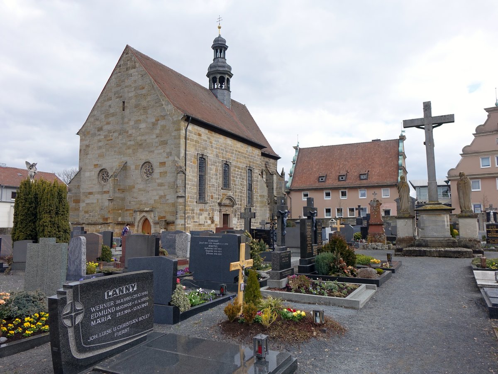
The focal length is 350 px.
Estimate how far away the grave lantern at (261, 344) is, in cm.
397.1
